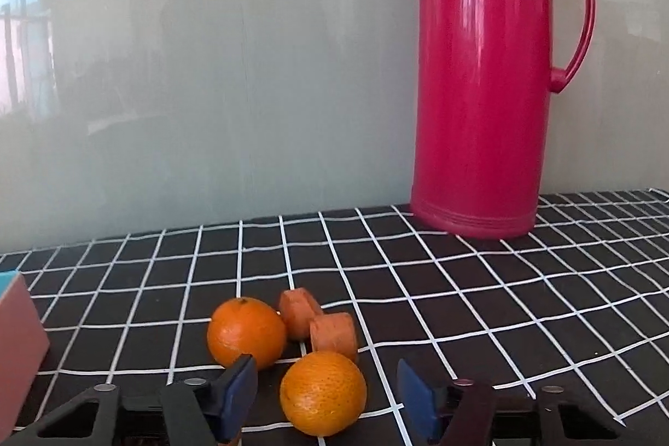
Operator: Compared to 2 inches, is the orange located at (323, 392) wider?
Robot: nope
